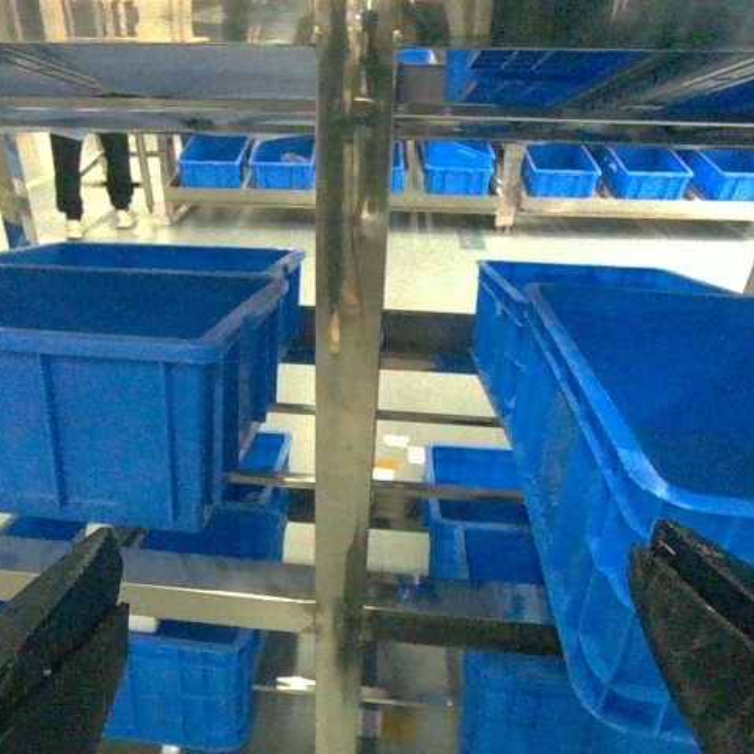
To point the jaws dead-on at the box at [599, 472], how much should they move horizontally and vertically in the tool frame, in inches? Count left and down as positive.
[-6.0, 6.5]
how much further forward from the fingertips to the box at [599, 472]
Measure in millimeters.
230
